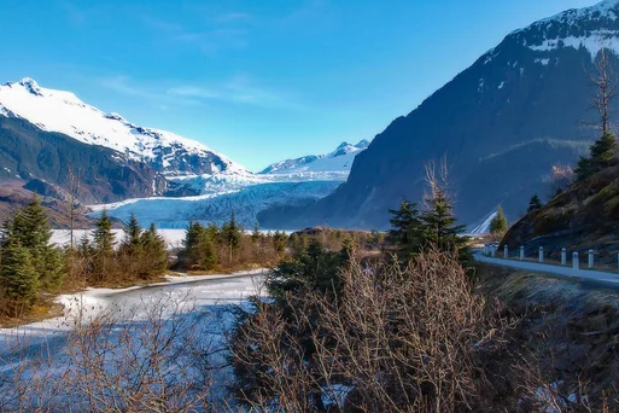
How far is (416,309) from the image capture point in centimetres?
1128

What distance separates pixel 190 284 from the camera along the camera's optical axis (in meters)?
39.2

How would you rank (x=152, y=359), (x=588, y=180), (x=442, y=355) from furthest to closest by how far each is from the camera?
(x=588, y=180) > (x=442, y=355) > (x=152, y=359)

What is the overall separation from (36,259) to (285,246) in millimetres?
39150

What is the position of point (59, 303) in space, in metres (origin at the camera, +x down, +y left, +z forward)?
(6.58, 16.92, 28.18)

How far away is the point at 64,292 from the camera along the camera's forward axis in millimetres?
31743

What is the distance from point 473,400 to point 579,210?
648 inches

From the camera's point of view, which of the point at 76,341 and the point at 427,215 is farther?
the point at 427,215

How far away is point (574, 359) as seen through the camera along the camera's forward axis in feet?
30.3

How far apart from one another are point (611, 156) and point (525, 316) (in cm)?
1932

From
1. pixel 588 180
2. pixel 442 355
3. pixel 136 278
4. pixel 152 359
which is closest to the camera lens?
pixel 152 359

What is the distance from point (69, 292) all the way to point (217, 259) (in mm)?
20378

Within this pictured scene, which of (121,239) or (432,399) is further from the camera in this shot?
(121,239)

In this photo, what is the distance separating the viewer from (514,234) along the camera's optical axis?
25.9 metres

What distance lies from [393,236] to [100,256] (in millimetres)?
29990

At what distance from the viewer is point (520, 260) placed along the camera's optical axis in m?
20.4

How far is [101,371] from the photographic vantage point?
246 inches

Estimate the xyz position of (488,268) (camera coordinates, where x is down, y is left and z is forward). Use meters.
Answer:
(2.69, -7.66, 18.84)

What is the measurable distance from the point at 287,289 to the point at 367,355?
7.41 m

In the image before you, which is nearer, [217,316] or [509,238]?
[217,316]

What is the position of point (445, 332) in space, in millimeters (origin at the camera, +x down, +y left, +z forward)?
(2521, -2708, 8641)

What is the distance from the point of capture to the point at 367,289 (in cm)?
951

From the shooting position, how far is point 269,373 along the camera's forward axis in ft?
37.1
